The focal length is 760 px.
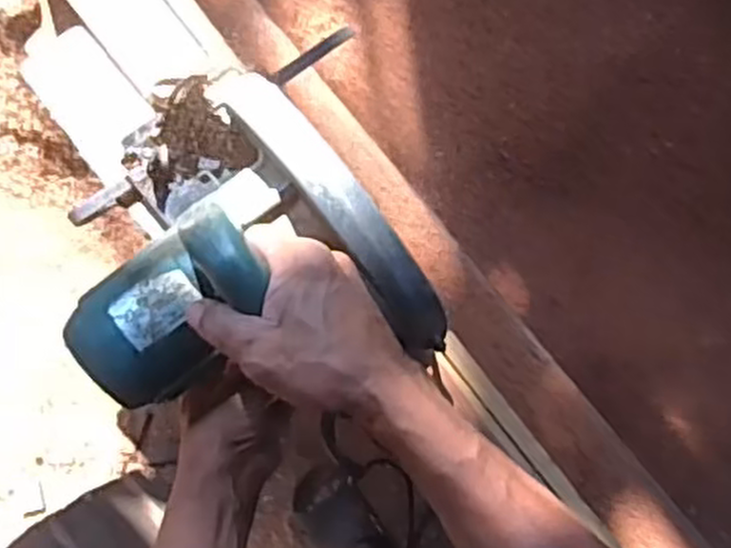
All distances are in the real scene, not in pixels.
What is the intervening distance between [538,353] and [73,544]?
0.771 metres

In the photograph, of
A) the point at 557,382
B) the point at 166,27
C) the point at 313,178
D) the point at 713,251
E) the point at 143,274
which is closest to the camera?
the point at 313,178

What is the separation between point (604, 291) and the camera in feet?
3.266

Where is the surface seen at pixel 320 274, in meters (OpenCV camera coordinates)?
(-0.022, 0.001, 0.441)

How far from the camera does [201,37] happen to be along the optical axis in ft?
2.085

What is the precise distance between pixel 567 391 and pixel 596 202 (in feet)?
1.183

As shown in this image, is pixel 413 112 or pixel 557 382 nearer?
pixel 557 382

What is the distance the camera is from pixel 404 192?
73.2cm

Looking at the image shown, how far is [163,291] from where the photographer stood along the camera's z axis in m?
0.519

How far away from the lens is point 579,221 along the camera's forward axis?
3.279ft

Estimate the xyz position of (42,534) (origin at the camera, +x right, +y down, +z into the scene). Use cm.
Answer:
(-45.5, 37.9, 116.1)

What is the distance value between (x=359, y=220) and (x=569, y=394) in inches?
14.01

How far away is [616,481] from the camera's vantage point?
71.2cm

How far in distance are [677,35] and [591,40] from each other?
107 millimetres

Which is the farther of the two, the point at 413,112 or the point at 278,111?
the point at 413,112

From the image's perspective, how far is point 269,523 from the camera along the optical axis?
1.339m

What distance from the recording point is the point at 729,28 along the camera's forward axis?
36.65 inches

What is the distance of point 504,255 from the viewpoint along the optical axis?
40.47 inches

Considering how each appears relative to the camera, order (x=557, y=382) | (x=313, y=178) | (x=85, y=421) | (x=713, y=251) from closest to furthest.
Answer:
(x=313, y=178)
(x=557, y=382)
(x=713, y=251)
(x=85, y=421)

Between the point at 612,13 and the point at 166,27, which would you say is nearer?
the point at 166,27

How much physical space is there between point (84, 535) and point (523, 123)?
2.758 ft

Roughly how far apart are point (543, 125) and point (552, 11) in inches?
5.35

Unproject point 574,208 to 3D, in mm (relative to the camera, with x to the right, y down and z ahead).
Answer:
(280, -88, 1000)
